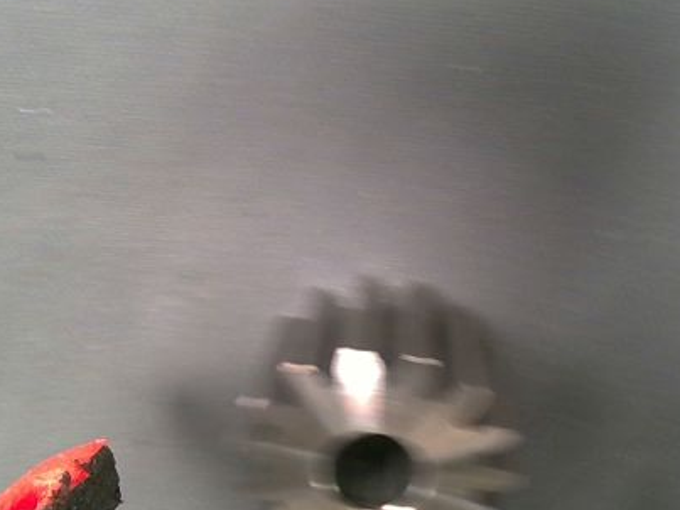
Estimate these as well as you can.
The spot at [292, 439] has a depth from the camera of 9.2 cm.
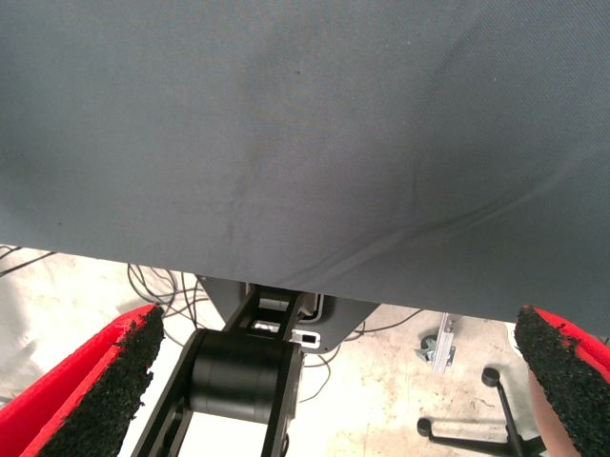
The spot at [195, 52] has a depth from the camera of 20.5 cm.
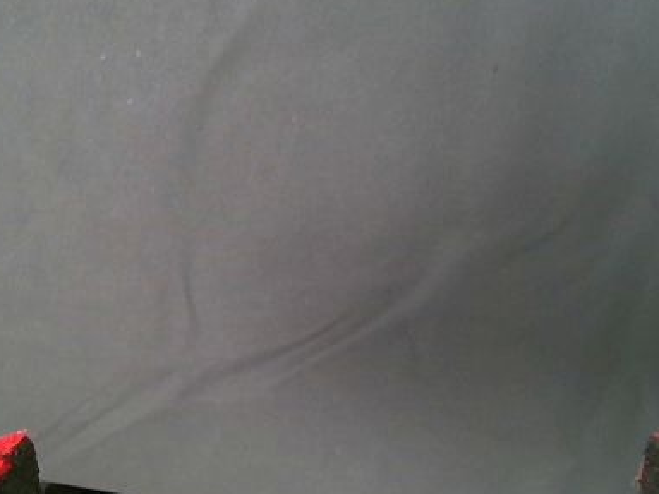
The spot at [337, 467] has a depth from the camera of 25.1 cm.
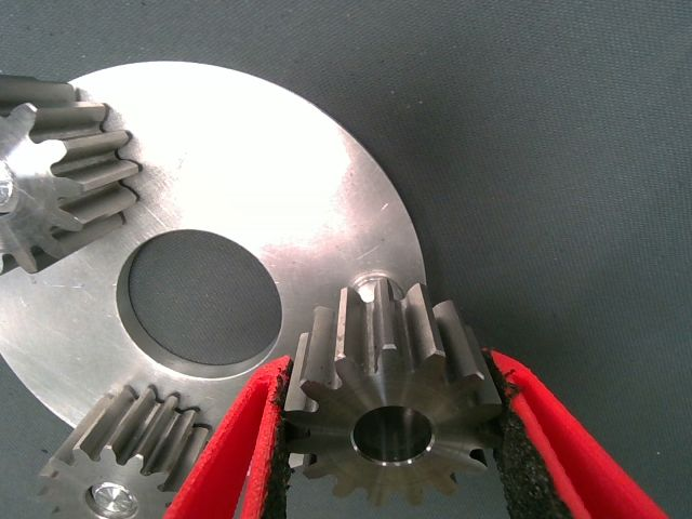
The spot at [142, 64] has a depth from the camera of 10.2 cm.
